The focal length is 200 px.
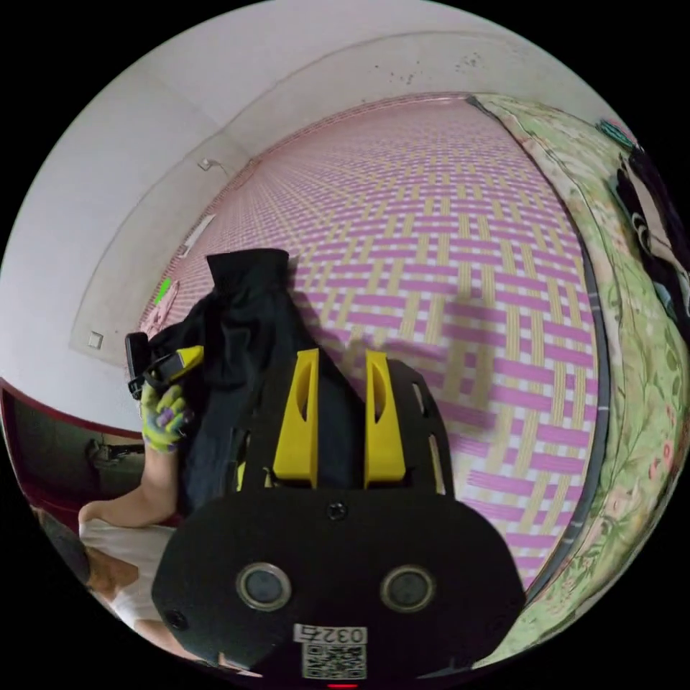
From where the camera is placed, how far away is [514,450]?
14.1cm

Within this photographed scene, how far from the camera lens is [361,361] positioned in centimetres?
24.8

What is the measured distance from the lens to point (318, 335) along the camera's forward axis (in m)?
0.29

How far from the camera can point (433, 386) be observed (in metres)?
0.20

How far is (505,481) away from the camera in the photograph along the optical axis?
0.14m
